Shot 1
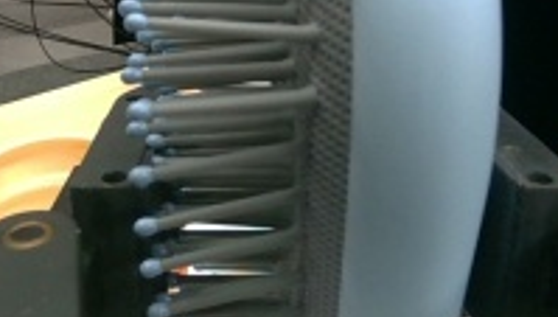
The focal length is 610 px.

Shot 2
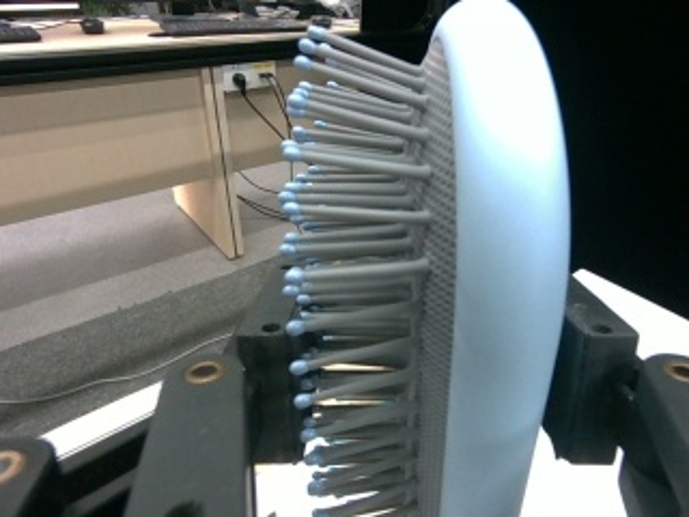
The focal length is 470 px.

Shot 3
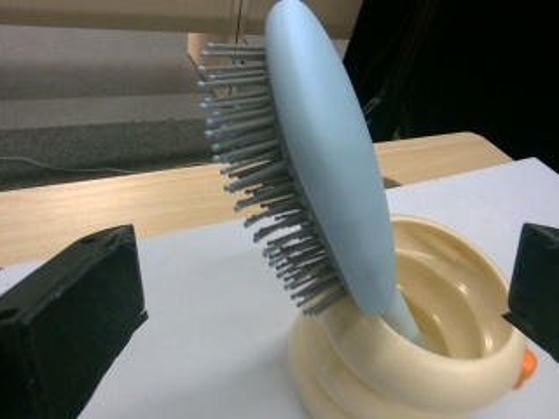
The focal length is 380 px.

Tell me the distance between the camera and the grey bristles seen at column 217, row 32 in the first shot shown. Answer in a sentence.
I'd estimate 80 mm.
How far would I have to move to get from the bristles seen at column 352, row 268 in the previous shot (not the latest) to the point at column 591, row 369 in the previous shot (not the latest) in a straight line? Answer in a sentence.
I get 43 mm.
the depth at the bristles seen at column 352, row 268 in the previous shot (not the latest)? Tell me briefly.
81 mm or so.
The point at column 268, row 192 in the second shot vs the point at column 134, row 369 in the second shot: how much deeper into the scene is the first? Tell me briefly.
Something like 873 mm.
